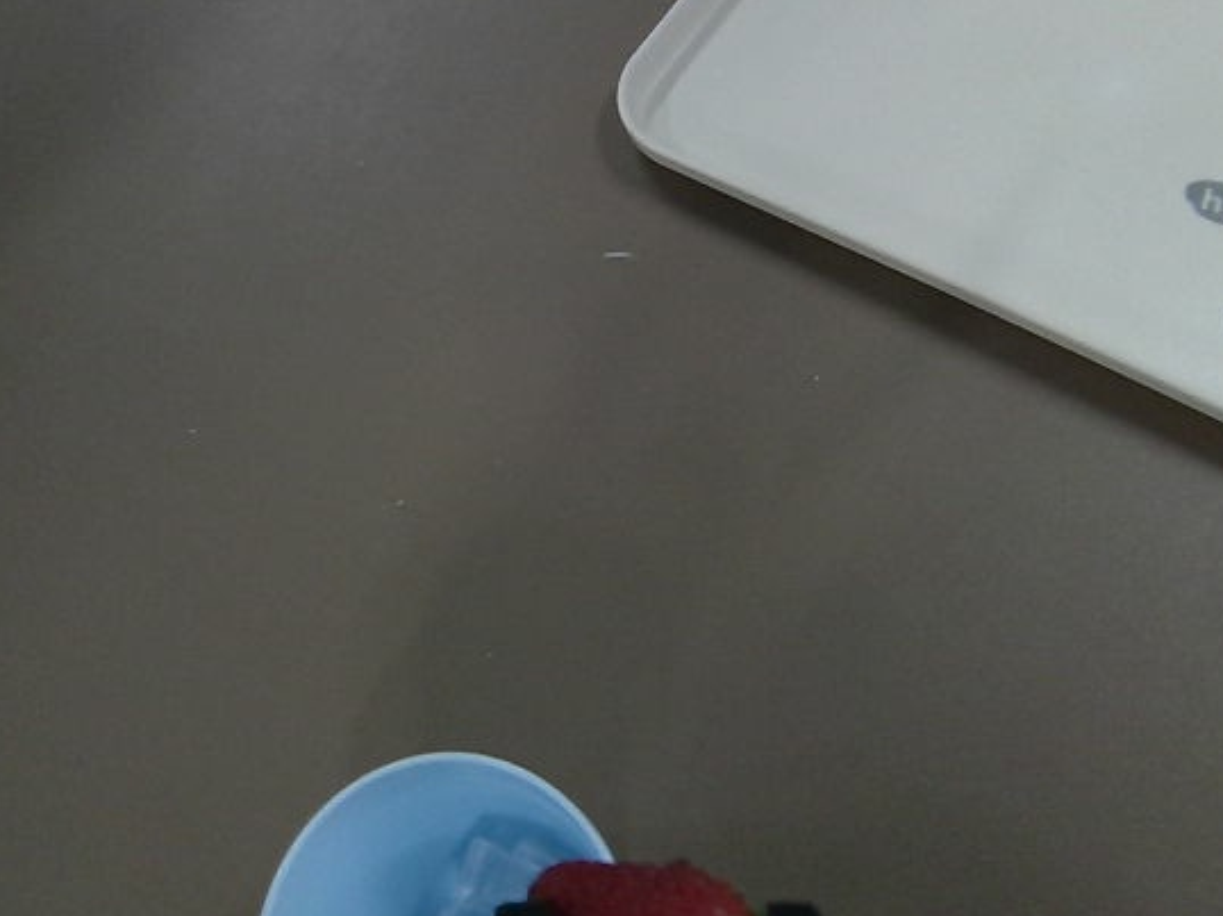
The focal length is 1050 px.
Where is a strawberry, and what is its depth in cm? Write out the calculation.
Pixel: (605, 901)
Endpoints: (530, 898), (742, 898)
Size in the image = 742 - 530 = 212 px
Actual size: about 3.0 cm
Distance from the camera = focal length * actual size / size in the image = 1050 * 3.0 / 212 = 14.9 cm
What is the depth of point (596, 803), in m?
0.287
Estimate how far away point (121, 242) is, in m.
0.400
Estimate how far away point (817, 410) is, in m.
0.329
